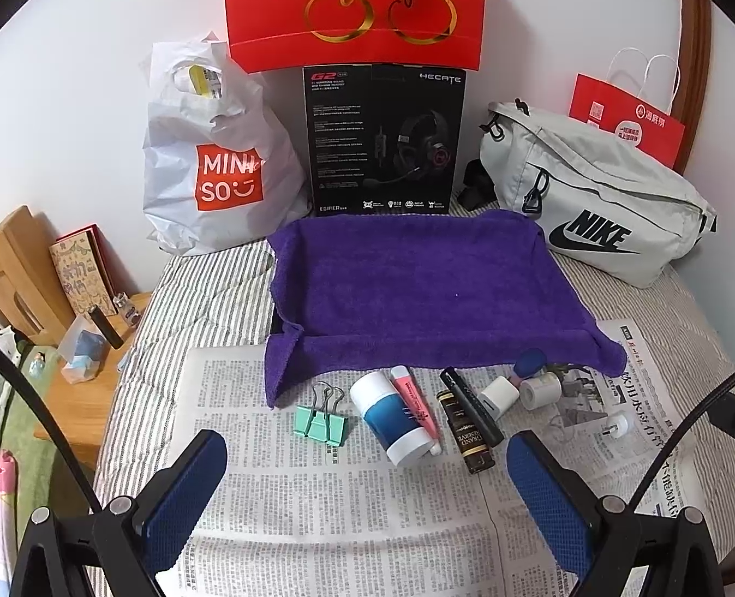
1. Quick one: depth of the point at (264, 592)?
The point at (264, 592) sits about 6.2 inches away.
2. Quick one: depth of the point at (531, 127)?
The point at (531, 127) sits about 14.2 inches away.
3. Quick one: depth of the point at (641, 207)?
The point at (641, 207) sits about 13.6 inches away.
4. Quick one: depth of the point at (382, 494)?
The point at (382, 494) sits about 8.7 inches away.
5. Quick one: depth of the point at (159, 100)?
The point at (159, 100) sits about 10.4 inches away.
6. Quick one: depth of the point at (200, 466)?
The point at (200, 466) sits about 3.2 inches away.
